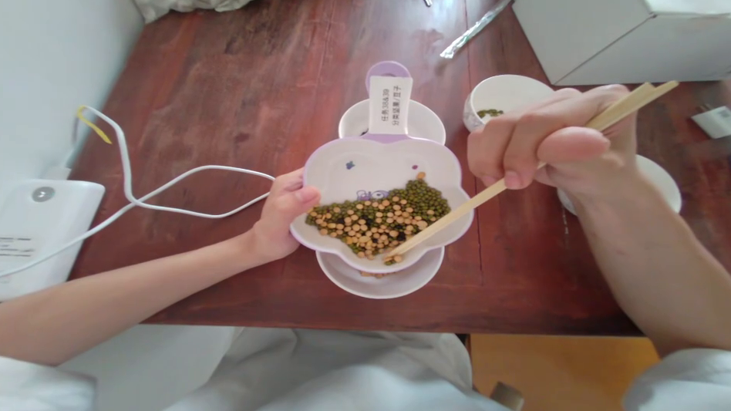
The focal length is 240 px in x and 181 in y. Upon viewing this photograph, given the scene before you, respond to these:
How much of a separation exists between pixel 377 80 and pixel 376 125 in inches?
1.54

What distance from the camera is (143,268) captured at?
0.219 metres

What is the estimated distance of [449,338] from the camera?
1.487 ft

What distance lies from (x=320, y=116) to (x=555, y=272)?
38.9 centimetres

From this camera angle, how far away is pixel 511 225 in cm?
31.4

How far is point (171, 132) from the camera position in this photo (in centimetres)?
28.4

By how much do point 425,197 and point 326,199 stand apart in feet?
0.293

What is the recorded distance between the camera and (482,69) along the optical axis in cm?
35.5

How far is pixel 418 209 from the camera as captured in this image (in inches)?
8.88

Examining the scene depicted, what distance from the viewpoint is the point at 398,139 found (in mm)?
172

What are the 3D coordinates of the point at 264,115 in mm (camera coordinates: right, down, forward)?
(-133, -155, 302)

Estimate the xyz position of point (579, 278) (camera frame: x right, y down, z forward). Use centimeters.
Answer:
(25.6, 11.4, 31.1)

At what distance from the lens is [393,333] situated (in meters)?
0.422

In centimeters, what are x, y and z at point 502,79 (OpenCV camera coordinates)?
(16.9, -20.5, 28.3)

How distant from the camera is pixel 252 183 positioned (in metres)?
0.283

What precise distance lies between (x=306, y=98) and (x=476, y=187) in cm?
27.6

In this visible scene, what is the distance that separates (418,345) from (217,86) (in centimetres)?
57.0
